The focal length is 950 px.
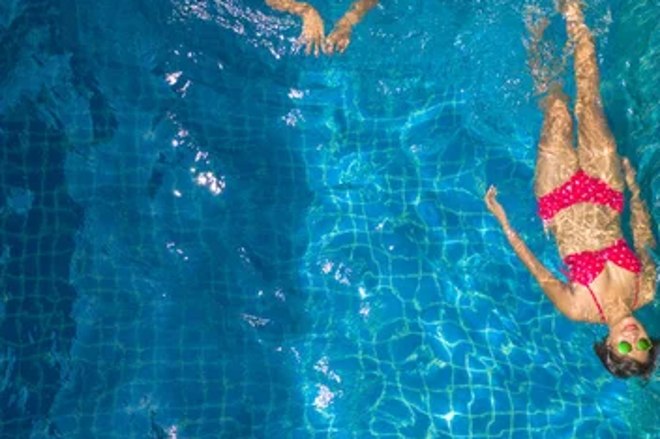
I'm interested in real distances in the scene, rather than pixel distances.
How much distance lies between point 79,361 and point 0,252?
2.51 ft

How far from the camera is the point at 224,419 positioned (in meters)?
5.29

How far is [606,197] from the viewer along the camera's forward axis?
16.4 feet

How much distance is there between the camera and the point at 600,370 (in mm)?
5355

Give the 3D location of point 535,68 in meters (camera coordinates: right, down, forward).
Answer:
(1.17, -0.86, 5.47)

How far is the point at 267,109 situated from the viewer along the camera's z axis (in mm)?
5565

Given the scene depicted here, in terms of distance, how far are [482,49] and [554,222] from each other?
3.65ft

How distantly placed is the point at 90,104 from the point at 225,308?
1.41 metres

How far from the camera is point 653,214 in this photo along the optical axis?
16.8 feet

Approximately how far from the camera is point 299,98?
18.3 feet

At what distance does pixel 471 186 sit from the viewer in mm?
5501

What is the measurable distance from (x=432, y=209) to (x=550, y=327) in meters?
0.95

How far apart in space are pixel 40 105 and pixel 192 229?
44.3 inches

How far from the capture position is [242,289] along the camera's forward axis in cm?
540

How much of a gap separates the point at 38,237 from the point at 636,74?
346 centimetres

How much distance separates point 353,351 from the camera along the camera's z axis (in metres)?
5.40

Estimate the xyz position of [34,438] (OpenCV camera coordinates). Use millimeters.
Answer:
(-1629, 1205, 5216)

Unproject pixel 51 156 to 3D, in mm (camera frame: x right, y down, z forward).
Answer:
(-1585, -357, 5431)
